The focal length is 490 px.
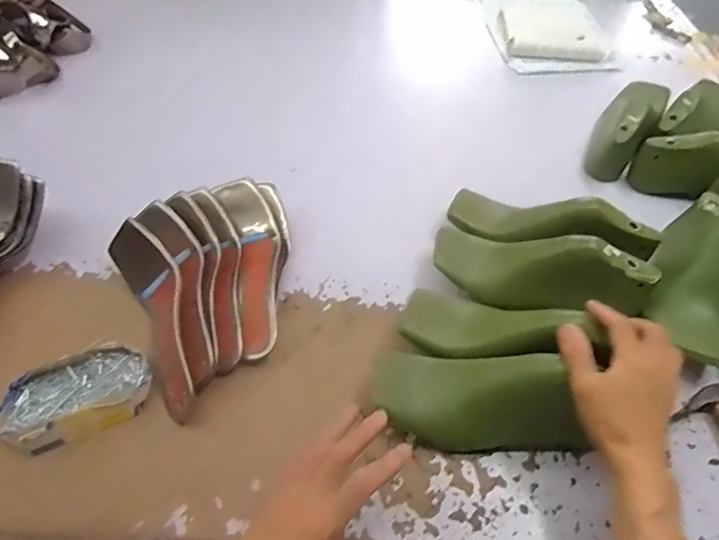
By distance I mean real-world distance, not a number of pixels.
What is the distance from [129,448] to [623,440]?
1.433 feet

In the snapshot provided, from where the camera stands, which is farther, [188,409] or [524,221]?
[524,221]

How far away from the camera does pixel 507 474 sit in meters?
0.453

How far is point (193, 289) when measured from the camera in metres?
0.540

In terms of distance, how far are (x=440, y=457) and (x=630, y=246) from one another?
324mm

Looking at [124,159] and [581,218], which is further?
[124,159]

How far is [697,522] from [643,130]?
20.87 inches

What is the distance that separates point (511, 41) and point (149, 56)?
2.573 feet

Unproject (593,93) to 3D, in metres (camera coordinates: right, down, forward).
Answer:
(0.434, -0.328, 0.919)

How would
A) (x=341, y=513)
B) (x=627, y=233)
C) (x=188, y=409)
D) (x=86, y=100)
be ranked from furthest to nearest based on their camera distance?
(x=86, y=100) → (x=627, y=233) → (x=188, y=409) → (x=341, y=513)

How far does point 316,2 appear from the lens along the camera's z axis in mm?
1124

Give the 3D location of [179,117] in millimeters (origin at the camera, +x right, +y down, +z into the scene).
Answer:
(-453, -384, 1246)

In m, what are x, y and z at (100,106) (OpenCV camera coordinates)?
(-0.592, -0.372, 1.129)

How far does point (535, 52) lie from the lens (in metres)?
0.941

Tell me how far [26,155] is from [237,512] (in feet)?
3.375

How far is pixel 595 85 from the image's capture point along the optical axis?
924 millimetres

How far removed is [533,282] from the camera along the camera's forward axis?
54.0cm

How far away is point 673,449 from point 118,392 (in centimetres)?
53.5

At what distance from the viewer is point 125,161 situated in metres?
1.250

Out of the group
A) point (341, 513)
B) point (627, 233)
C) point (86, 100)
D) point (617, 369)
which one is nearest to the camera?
point (341, 513)

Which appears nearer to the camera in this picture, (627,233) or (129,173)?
(627,233)

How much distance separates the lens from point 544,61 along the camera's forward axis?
3.103ft

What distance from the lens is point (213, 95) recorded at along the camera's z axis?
1.246 metres
